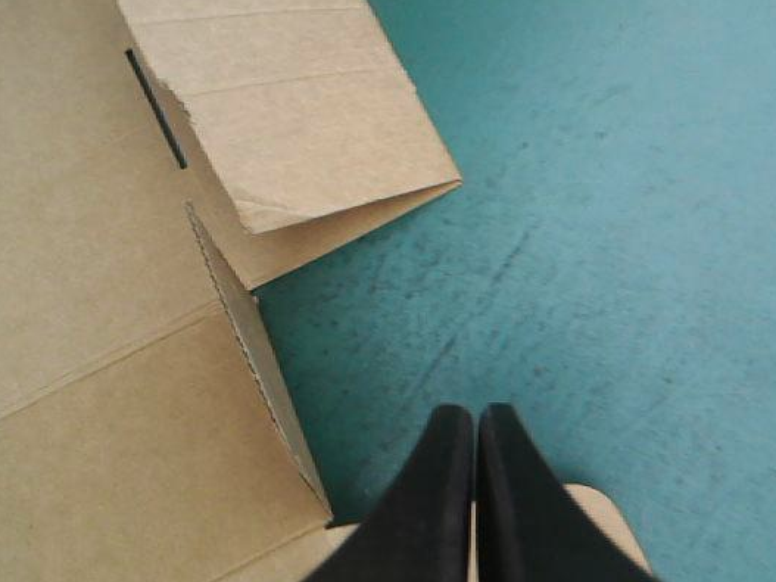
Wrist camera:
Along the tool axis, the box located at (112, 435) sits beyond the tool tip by 152 millimetres.
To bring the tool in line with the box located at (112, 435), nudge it left.
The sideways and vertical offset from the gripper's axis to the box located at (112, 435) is 144 millimetres left and 97 millimetres down.
